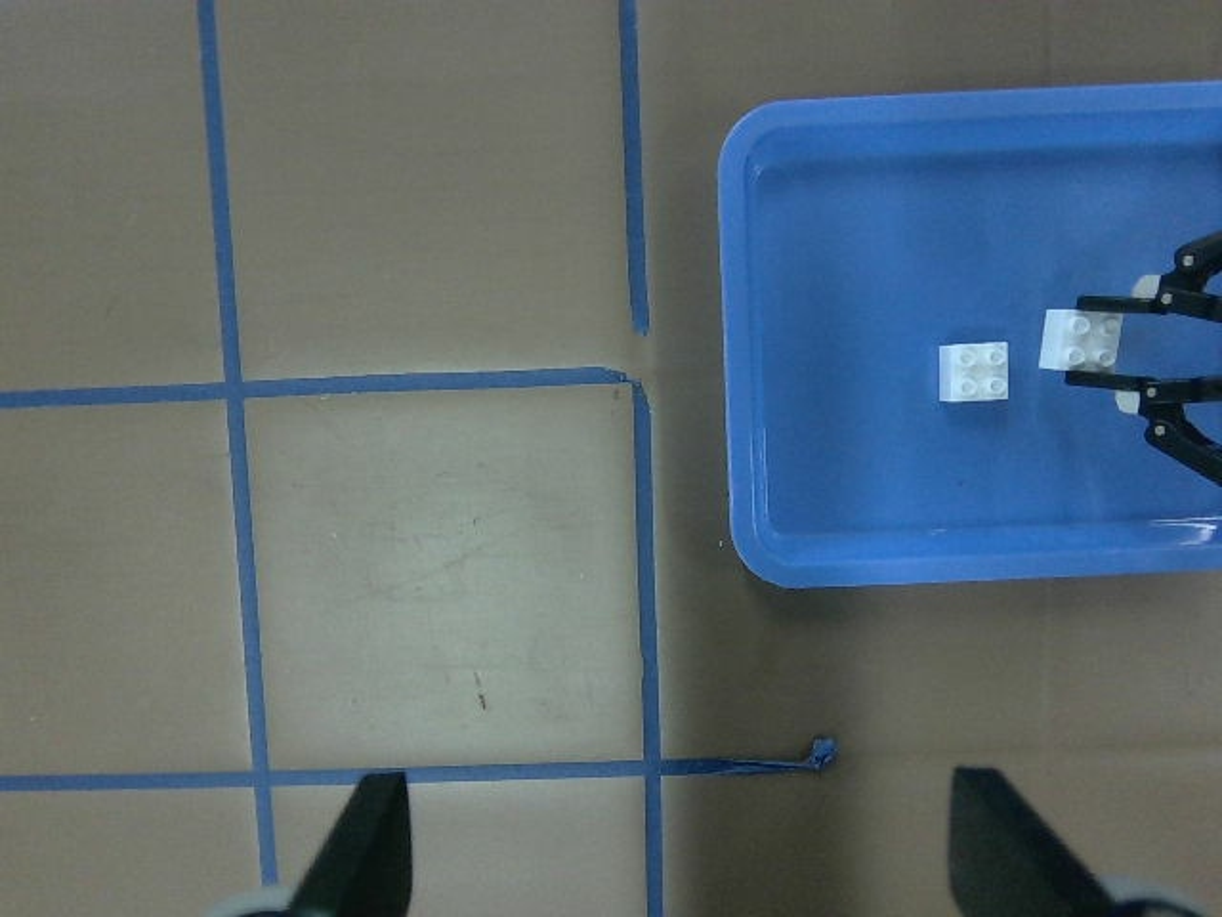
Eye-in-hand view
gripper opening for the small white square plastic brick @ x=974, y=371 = 36 mm.
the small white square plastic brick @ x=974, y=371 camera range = 495 mm.
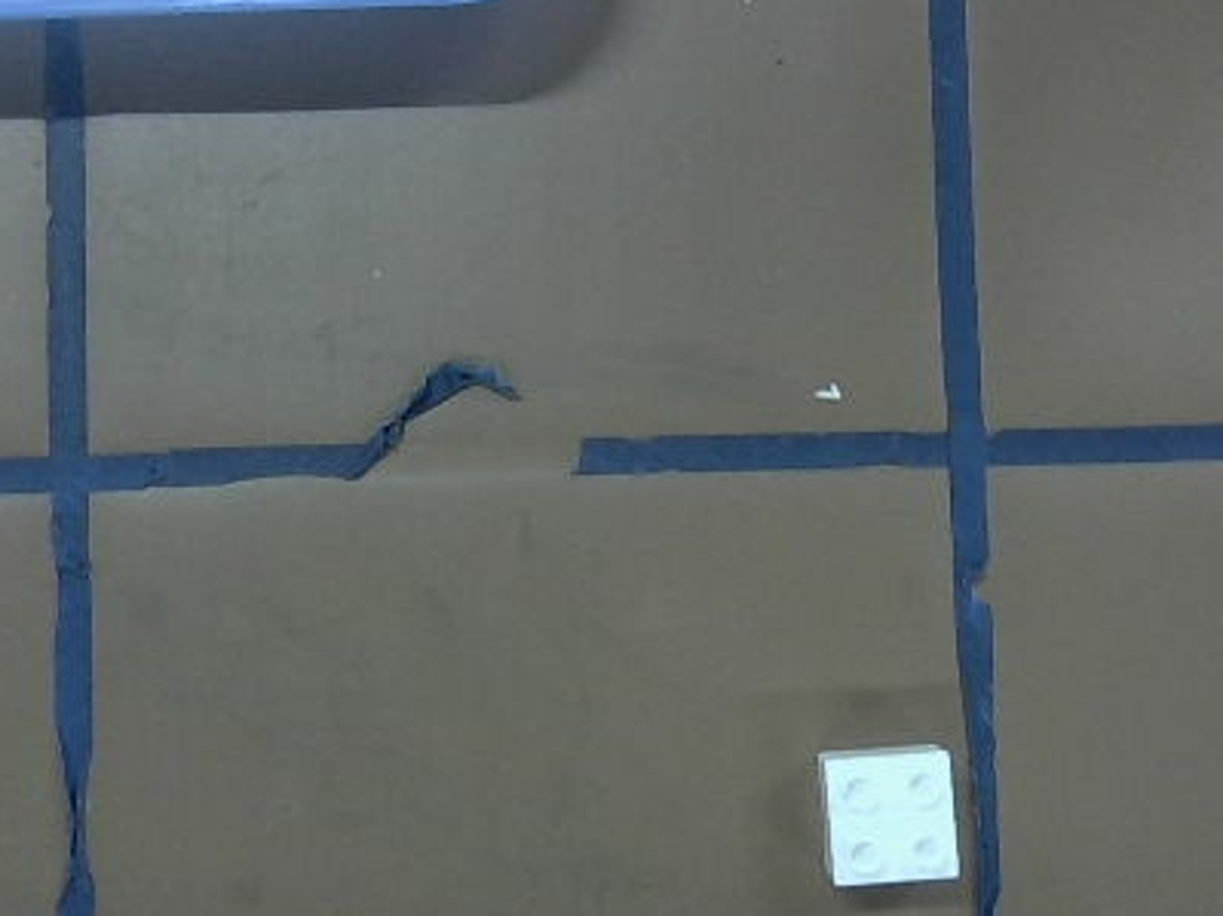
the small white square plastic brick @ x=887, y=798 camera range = 356 mm.
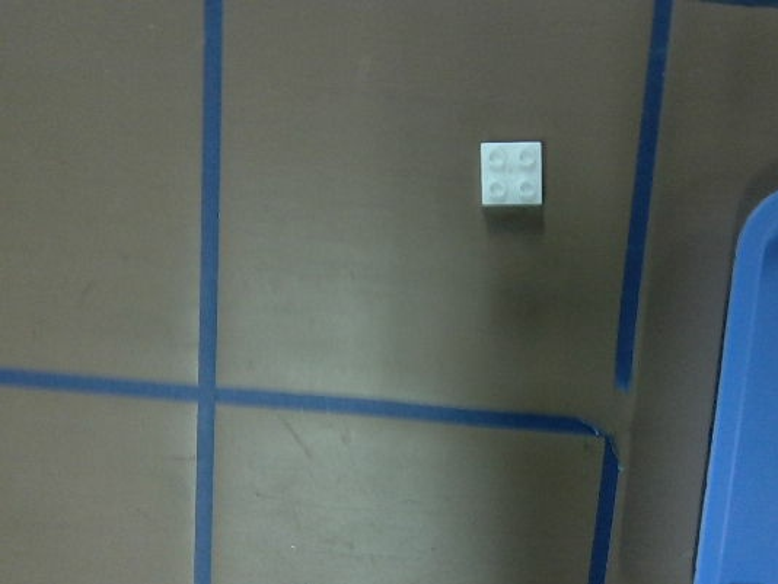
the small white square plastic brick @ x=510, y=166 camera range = 371 mm.
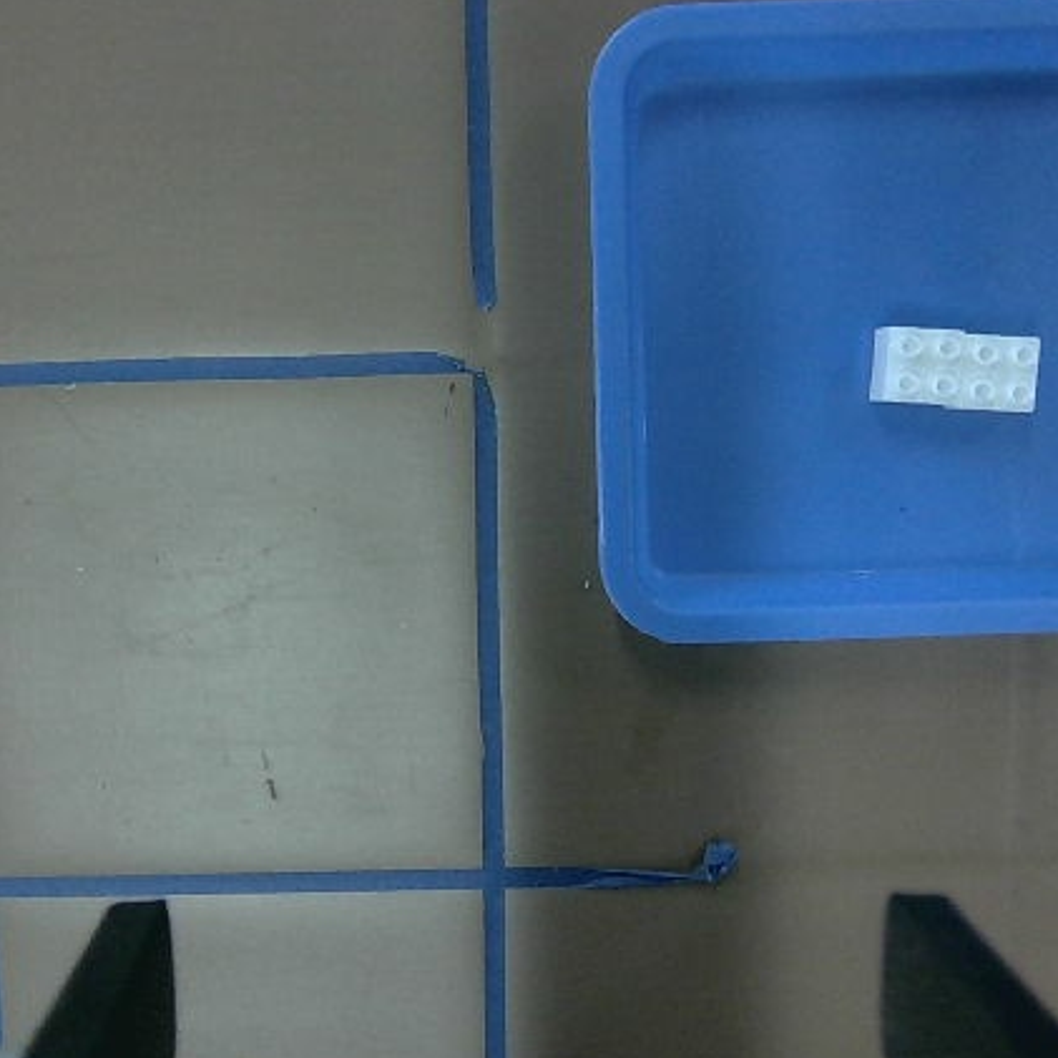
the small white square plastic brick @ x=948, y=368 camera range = 497 mm.
